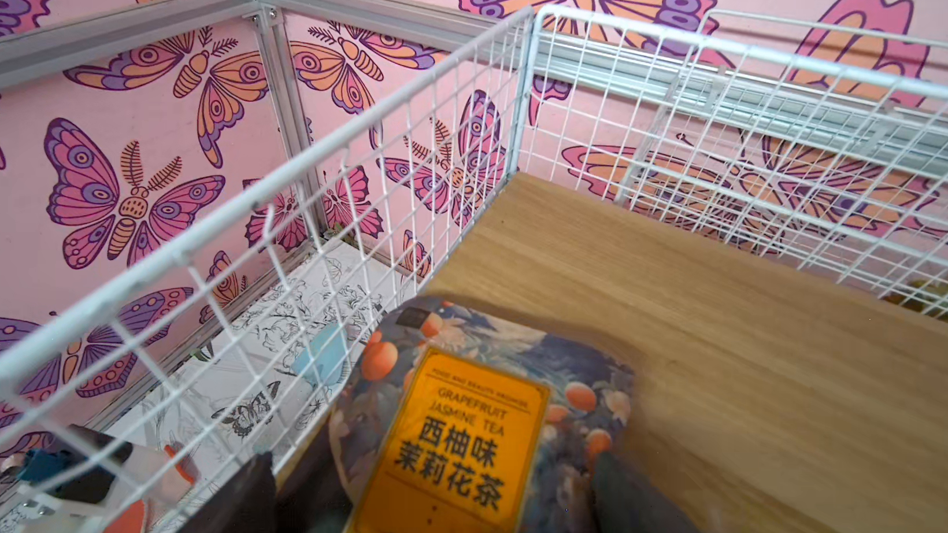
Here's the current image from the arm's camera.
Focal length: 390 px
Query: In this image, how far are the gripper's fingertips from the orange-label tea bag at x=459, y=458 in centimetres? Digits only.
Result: 0.7
